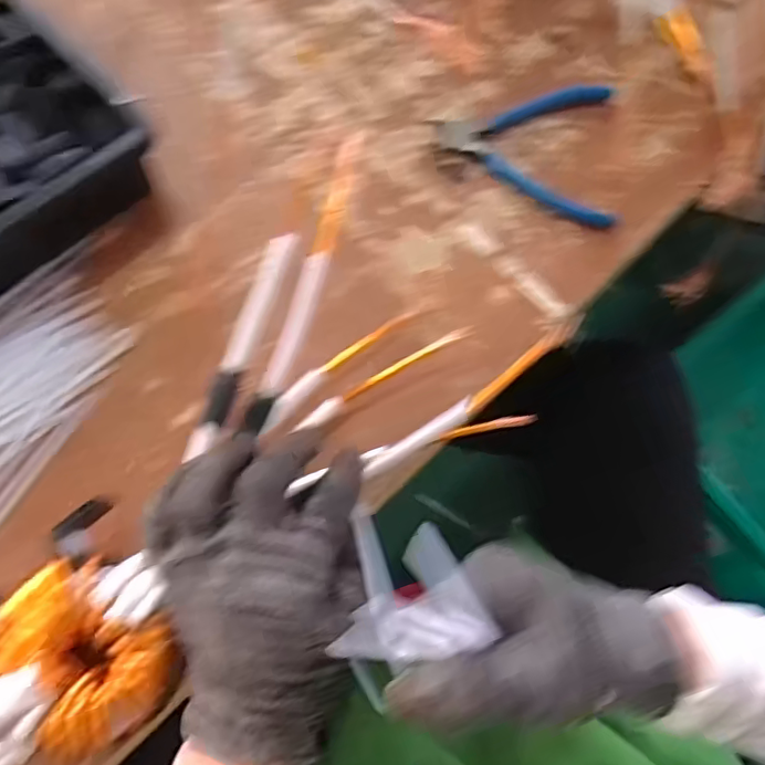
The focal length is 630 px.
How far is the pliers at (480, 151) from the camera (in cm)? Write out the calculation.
Opposite edges: (426, 120), (614, 225)
Actual size across the view ~ 15.7 cm
Size in pixels = sqrt((614 - 426)**2 + (225 - 120)**2) = 215 px
Distance = focal length * actual size / size in pixels = 630 * 15.7 / 215 = 46.0 cm
